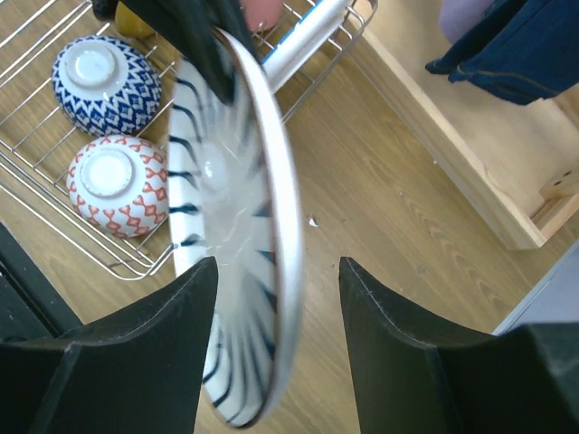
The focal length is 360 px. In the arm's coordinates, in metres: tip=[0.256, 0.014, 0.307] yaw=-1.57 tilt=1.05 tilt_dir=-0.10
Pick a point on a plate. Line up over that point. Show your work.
Plate: pixel (233, 201)
Spot straight below the gripper: (277, 265)
Error right in the image: about -0.019 m
Error up in the image: about 0.038 m
Image right, in the arm's axes = (cos(yaw), sin(yaw)) = (cos(-1.57), sin(-1.57)) = (0.001, -1.000)
Image up, in the arm's axes = (-sin(yaw), cos(yaw)) = (1.000, 0.001)
Move = error right * image right + error up * image up = -0.019 * (0.001, -1.000) + 0.038 * (1.000, 0.001) = (0.038, 0.019) m
Target = tip + move = (0.256, 0.014) + (0.038, 0.019) = (0.294, 0.033) m
Distance to move = sqrt(0.038^2 + 0.019^2) = 0.042 m
Lined up before the move (within 0.02 m)? 0.042 >= 0.02, so no
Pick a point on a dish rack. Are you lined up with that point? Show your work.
Dish rack: pixel (39, 139)
Spot straight below the gripper: (277, 265)
Error right in the image: about -0.253 m
Error up in the image: about 0.164 m
Image right, in the arm's axes = (cos(yaw), sin(yaw)) = (cos(-1.57), sin(-1.57)) = (0.001, -1.000)
Image up, in the arm's axes = (-sin(yaw), cos(yaw)) = (1.000, 0.001)
Move = error right * image right + error up * image up = -0.253 * (0.001, -1.000) + 0.164 * (1.000, 0.001) = (0.164, 0.253) m
Target = tip + move = (0.256, 0.014) + (0.164, 0.253) = (0.420, 0.267) m
Distance to move = sqrt(0.164^2 + 0.253^2) = 0.302 m
Lined up (within 0.02 m)? 0.302 >= 0.02, so no
